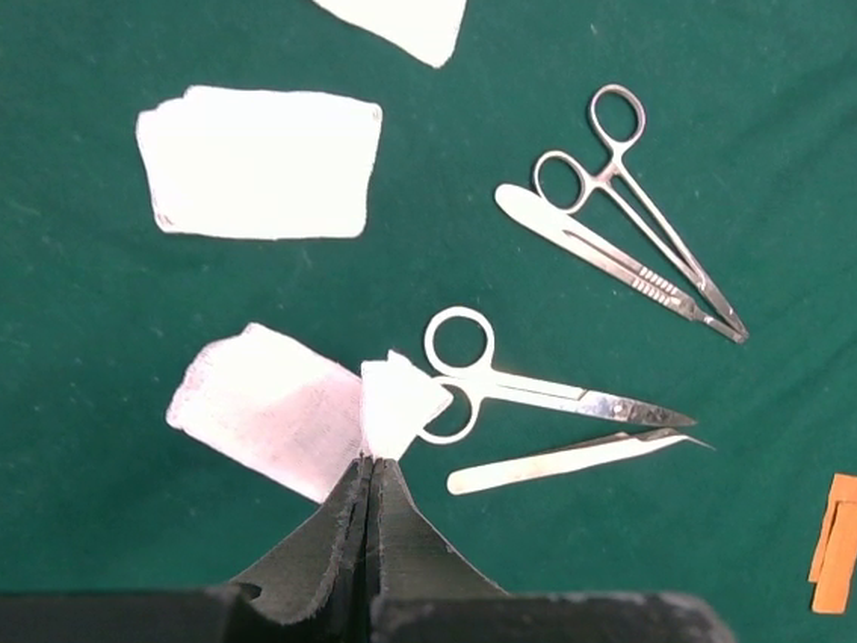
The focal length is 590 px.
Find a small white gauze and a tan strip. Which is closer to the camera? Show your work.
Small white gauze: at (245, 165), depth ≈ 19.8 cm
Tan strip: at (844, 543), depth ≈ 30.0 cm
Comparison: 19.8 < 30.0
Closer: small white gauze
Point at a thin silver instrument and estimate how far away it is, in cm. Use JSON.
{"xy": [478, 378], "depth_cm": 23.2}
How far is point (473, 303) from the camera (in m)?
0.228
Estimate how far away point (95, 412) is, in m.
0.195
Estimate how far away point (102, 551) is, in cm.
20.1
